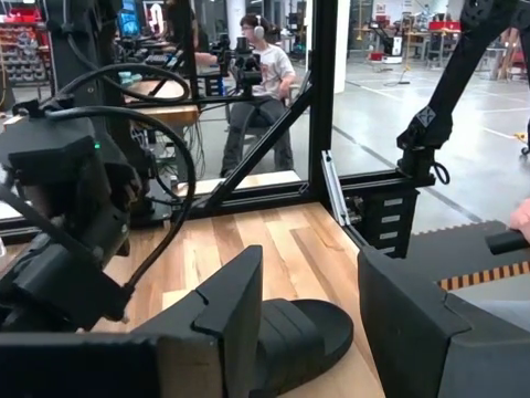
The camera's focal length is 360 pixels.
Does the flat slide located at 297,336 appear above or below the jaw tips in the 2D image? below
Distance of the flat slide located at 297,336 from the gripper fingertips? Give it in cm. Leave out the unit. 28.2
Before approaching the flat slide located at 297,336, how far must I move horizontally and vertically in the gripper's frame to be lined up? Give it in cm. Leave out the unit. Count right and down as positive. 0.4, 19.8
